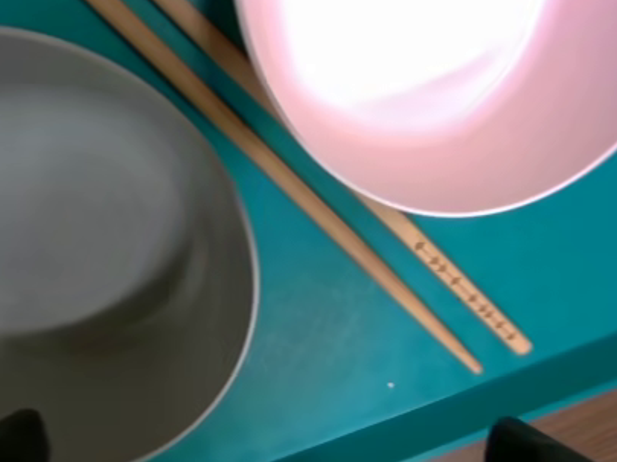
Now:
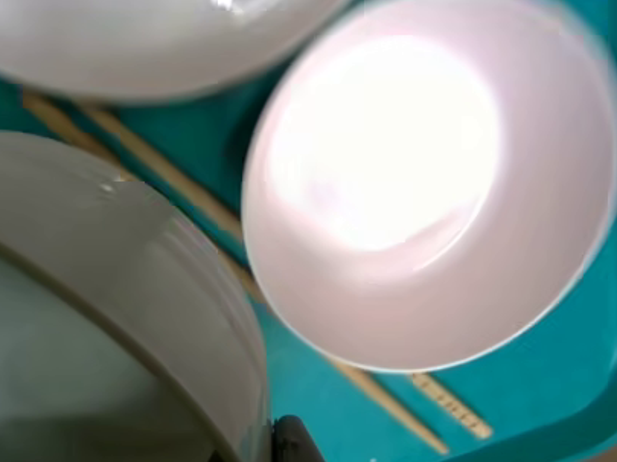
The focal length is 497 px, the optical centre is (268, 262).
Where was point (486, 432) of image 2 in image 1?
[525, 347]
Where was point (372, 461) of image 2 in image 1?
[390, 386]
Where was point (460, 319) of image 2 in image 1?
[513, 160]
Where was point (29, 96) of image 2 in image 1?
out of view
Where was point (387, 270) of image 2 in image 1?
[415, 120]
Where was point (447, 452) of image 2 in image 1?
[480, 371]
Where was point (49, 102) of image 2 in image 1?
out of view
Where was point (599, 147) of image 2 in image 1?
out of view
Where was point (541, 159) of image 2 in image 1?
out of view
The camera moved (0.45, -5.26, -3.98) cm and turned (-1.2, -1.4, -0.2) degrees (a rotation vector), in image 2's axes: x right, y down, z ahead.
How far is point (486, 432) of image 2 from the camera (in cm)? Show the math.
In image 1: (525, 347)
Lens distortion: small
Corrected for the turn = (525, 347) rotated by (1.2, 1.4, 0.2) degrees = (539, 338)
Disparity in y = 338 - 432 = -94 px
Pixels from centre = 338 - 262 = 76 px
Depth = (focal length · move down - pixels from centre · move ahead) / disparity = (497 · (-5.26) - 76 · (-3.98)) / (-94) = (-2614.22 - (-302.48)) / (-94) = -2311.74 / (-94) = 24.6 cm
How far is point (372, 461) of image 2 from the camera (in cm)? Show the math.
In image 1: (390, 386)
Lens distortion: small
Corrected for the turn = (390, 386) rotated by (1.2, 1.4, 0.2) degrees = (402, 376)
Disparity in y = 376 - 461 = -85 px
Pixels from centre = 376 - 262 = 114 px
Depth = (focal length · move down - pixels from centre · move ahead) / disparity = (497 · (-5.26) - 114 · (-3.98)) / (-85) = (-2614.22 - (-453.72)) / (-85) = -2160.5 / (-85) = 25.4 cm
